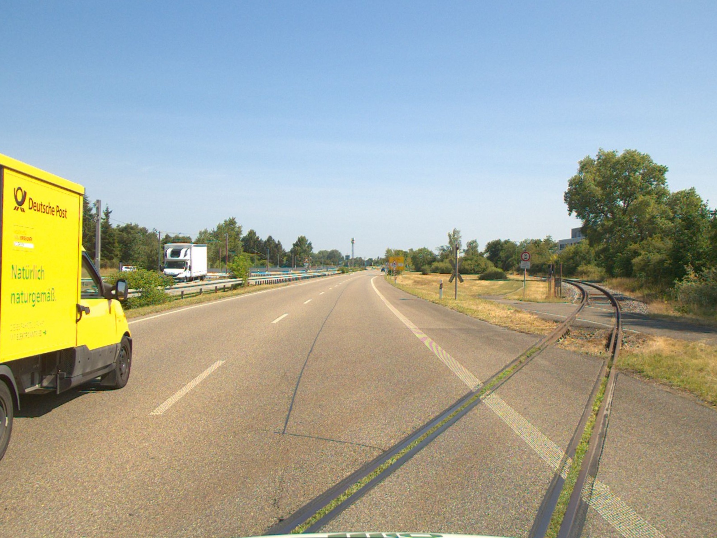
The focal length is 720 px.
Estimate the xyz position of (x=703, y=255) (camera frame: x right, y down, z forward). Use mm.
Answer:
(22371, -833, 47264)

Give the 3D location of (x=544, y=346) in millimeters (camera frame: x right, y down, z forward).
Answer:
(3405, 1353, 13336)

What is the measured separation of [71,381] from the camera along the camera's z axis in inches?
278

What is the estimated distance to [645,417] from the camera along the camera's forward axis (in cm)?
716

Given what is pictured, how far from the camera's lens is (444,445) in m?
6.00

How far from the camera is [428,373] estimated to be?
988 centimetres

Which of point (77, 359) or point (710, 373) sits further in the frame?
point (710, 373)

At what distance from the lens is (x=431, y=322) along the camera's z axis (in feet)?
61.2

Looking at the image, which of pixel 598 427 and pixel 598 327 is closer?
pixel 598 427

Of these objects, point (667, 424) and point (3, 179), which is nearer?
point (3, 179)

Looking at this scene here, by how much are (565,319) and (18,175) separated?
1696 centimetres

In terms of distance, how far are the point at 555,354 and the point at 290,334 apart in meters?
5.37

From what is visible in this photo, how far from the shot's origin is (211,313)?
21.3m

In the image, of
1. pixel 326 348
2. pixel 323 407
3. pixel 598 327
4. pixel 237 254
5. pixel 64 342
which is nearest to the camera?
pixel 64 342

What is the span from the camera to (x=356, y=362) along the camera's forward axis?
10.8 metres

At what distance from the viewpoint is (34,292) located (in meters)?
5.87

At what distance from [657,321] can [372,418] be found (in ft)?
47.8

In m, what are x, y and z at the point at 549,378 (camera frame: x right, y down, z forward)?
(2.51, 1.37, 9.54)

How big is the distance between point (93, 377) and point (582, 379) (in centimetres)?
607

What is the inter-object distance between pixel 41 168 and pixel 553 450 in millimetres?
4721

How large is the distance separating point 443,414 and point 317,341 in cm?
656

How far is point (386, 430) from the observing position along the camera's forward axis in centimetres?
650

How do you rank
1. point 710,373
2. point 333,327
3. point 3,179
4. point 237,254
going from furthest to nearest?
1. point 237,254
2. point 333,327
3. point 710,373
4. point 3,179
